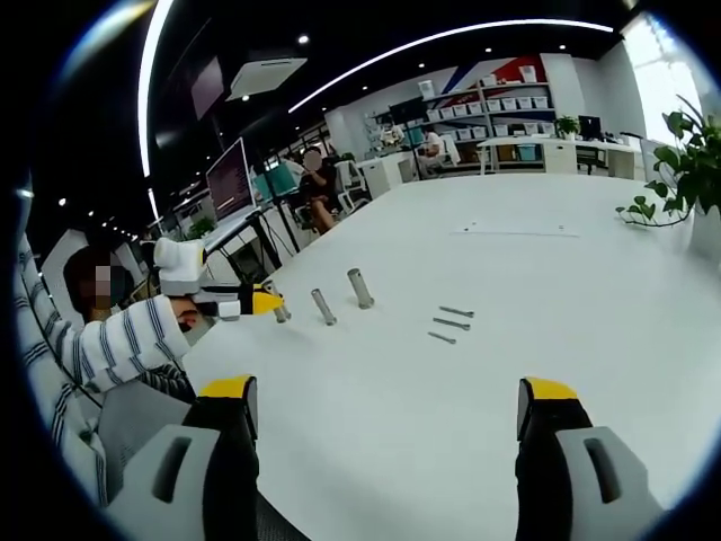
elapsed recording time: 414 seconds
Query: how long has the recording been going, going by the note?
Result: 414 seconds
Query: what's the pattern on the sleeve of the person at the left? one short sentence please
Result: it's white with dark stripes.
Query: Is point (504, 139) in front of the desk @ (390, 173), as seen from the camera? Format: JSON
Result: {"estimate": true}
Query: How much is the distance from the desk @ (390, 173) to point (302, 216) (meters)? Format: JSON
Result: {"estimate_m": 1.75}
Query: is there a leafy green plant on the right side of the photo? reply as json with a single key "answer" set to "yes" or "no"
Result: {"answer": "yes"}
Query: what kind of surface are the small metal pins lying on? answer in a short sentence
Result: they're on a smooth white tabletop.
